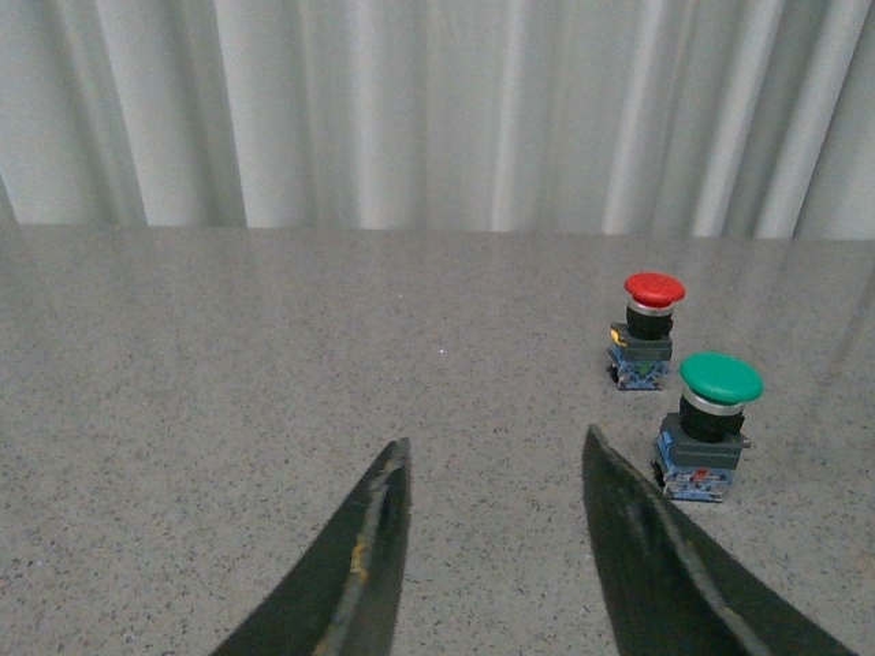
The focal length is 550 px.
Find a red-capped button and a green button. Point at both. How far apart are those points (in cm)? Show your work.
Red-capped button: pixel (654, 290), depth ≈ 34.9 cm
Green button: pixel (718, 376), depth ≈ 26.4 cm
Offset across the image ≈ 4.9 cm
Depth offset = 34.9 - 26.4 = 8.5 cm
Straight-line distance = √(offset across the image² + depth offset²) = √(4.9² + 8.5²) = 9.8 cm
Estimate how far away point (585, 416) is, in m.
0.357
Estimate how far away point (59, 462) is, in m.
0.315
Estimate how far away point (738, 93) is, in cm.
59.8
